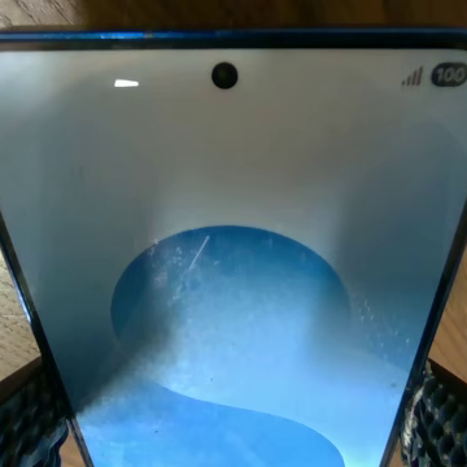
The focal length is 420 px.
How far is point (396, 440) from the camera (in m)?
0.091
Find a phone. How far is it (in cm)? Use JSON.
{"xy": [232, 175], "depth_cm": 6.2}
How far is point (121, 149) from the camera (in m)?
0.061
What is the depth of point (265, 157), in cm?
6.1
